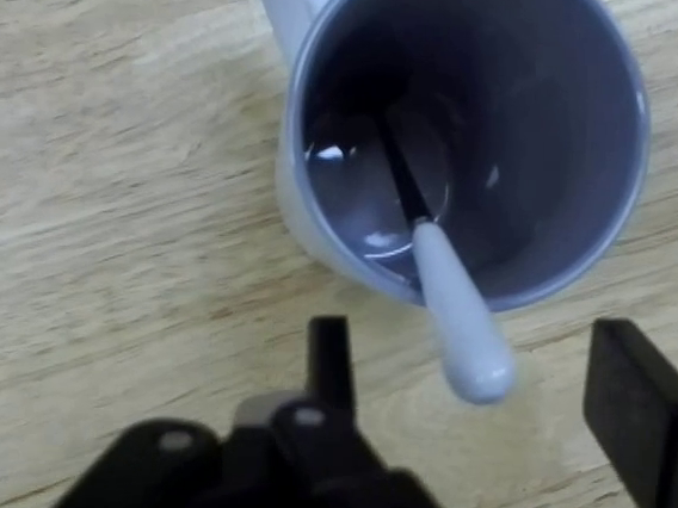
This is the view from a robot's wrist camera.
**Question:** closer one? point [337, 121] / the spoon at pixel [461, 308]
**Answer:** spoon at pixel [461, 308]

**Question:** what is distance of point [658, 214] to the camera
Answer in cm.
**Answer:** 34

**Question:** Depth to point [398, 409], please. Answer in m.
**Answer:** 0.32

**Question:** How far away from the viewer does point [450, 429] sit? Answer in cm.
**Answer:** 33

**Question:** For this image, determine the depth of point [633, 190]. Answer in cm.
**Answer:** 20

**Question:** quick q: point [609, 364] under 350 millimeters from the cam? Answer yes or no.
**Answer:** Yes.

